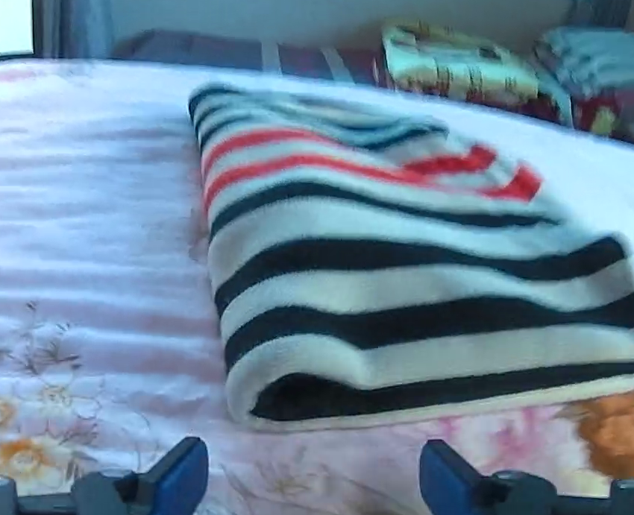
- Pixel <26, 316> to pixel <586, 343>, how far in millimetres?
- 250 mm.
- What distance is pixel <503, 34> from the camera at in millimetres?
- 1845 mm.
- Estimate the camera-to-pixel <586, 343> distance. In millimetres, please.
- 229 mm.
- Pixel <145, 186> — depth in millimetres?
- 340 mm.
